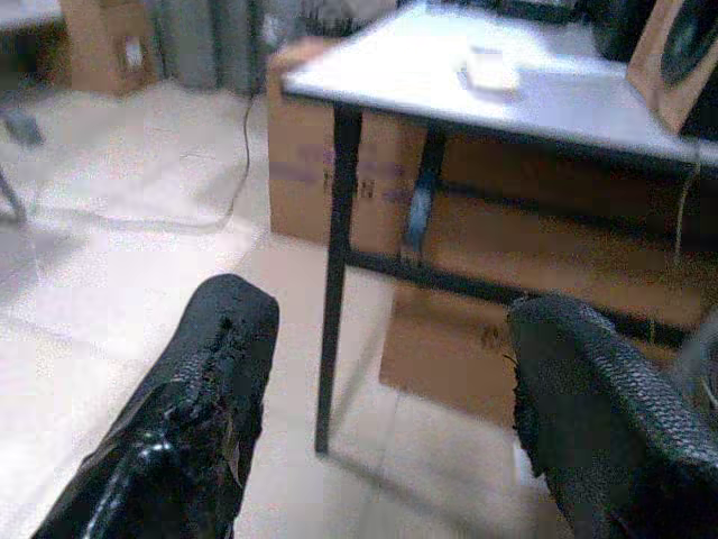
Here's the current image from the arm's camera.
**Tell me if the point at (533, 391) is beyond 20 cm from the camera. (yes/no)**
no

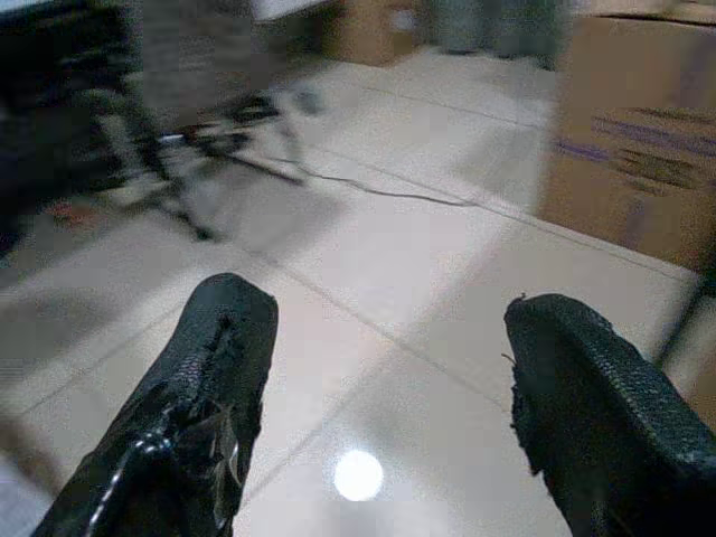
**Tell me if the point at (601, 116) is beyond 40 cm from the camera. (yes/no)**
yes

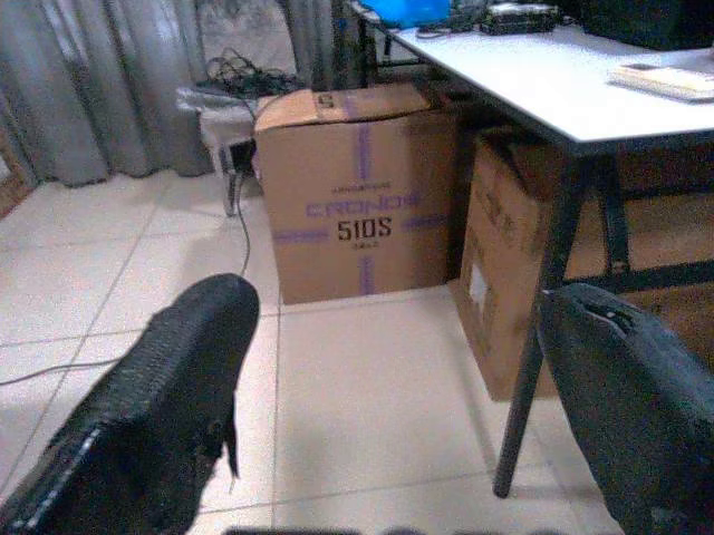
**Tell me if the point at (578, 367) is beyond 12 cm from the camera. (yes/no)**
no

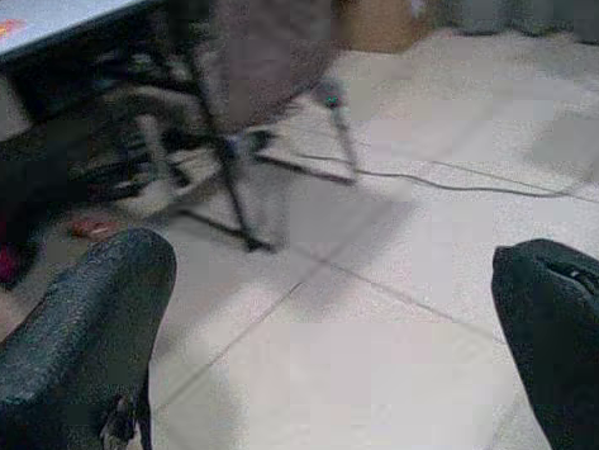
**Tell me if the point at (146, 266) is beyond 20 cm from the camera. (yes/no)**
no

